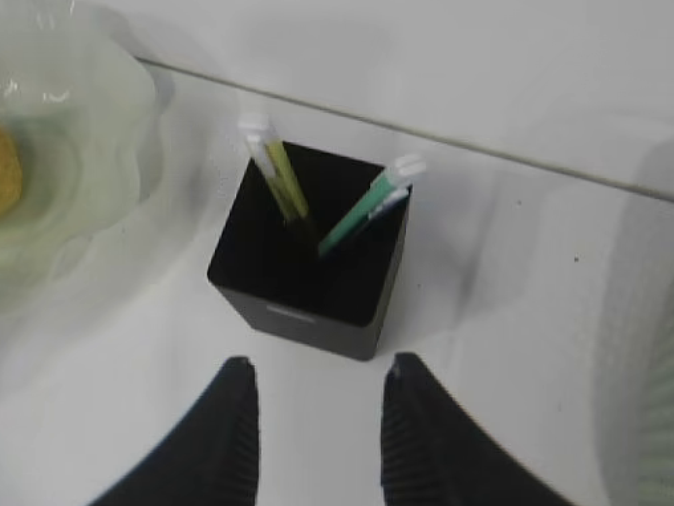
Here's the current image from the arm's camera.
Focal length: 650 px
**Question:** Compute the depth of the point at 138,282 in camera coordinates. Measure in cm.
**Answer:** 38.7cm

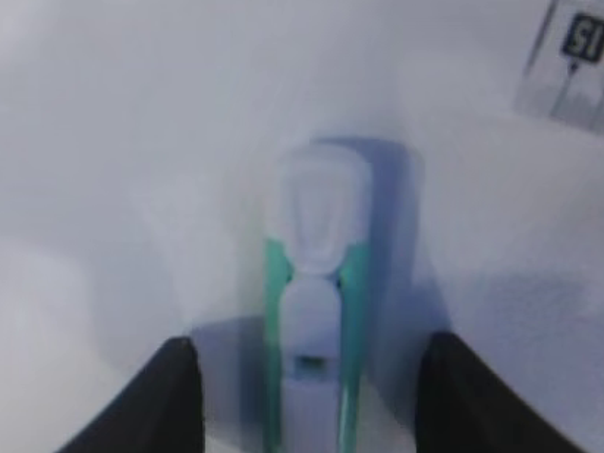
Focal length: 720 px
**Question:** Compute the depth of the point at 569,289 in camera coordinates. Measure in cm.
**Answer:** 11.3cm

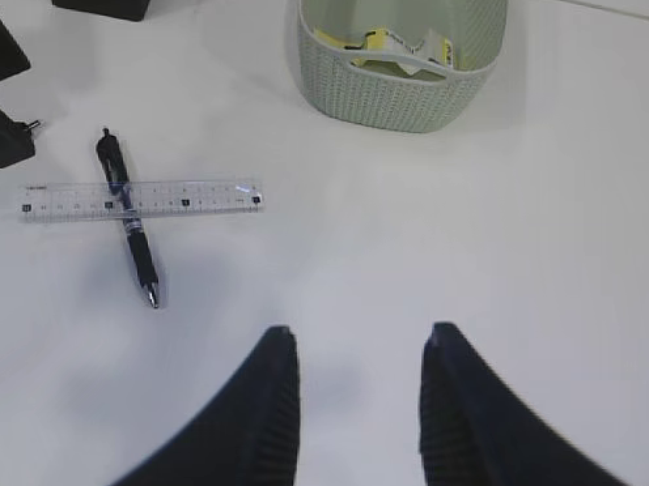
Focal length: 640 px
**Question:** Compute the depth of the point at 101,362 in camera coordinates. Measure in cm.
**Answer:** 41.2cm

